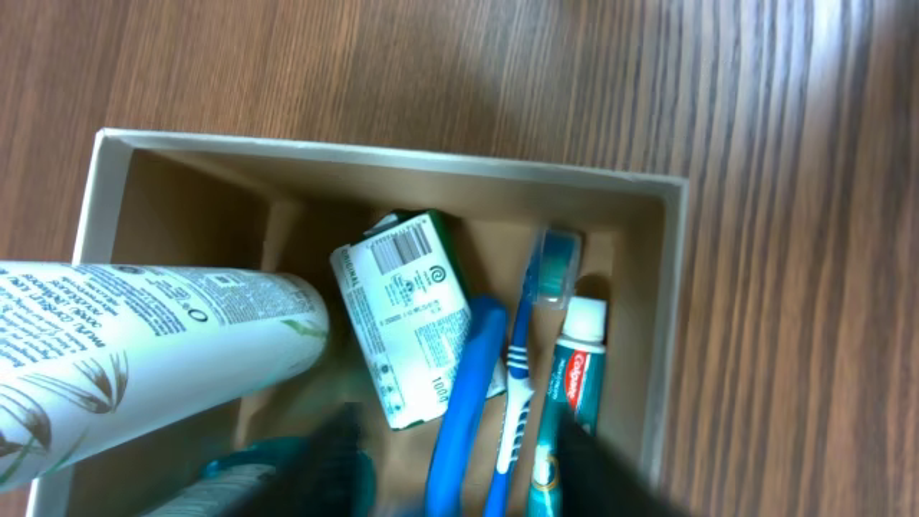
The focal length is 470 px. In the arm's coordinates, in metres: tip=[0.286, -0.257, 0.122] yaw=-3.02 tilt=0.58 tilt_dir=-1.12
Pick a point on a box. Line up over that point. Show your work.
Box: at (203, 200)
Spot straight below the gripper: (508, 360)
Offset right in the image ≈ -0.127 m
Offset up in the image ≈ 0.066 m
Image right, in the arm's axes = (cos(yaw), sin(yaw)) = (cos(-3.02), sin(-3.02)) = (-0.993, -0.121)
Image up, in the arm's axes = (-sin(yaw), cos(yaw)) = (0.121, -0.993)
Move = offset right * image right + offset up * image up = -0.127 * (-0.993, -0.121) + 0.066 * (0.121, -0.993) = (0.134, -0.050) m
New position = tip + move = (0.286, -0.257) + (0.134, -0.050) = (0.420, -0.307) m
Length of the move = sqrt(0.134^2 + (-0.050)^2) = 0.143 m
Lined up before moving (within 0.02 m)? 0.143 >= 0.02, so no
